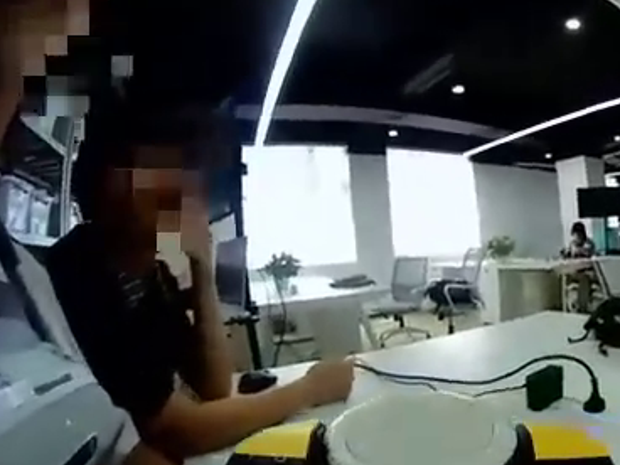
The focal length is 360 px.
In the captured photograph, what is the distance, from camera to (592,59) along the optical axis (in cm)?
248.1

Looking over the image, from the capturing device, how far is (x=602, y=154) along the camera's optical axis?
14.344 ft

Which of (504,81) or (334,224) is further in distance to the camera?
(334,224)

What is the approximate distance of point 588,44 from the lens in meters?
2.275

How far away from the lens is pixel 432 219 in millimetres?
5287

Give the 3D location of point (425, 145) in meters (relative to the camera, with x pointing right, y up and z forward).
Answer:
(1.800, 1.438, 5.437)

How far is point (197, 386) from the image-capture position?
2.139 ft

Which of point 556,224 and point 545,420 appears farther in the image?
point 556,224

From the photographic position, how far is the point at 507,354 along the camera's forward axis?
70.7cm

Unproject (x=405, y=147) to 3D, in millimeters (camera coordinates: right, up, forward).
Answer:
(1449, 1369, 5394)

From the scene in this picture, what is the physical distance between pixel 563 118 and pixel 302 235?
3906mm

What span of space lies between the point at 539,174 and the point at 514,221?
1098mm

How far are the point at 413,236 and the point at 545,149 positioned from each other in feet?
9.077

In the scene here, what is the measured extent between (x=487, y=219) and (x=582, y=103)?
244.4cm

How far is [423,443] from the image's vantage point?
8.3 cm

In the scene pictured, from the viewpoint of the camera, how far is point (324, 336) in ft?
9.948

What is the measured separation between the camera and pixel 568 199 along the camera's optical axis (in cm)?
473.3

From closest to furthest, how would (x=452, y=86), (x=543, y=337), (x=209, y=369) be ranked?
(x=209, y=369) → (x=543, y=337) → (x=452, y=86)

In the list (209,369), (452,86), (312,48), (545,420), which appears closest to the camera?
(545,420)

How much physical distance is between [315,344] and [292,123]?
123.45 inches

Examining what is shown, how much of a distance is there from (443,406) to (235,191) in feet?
3.644

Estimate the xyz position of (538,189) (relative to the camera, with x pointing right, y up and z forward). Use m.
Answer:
(3.846, 0.840, 5.185)
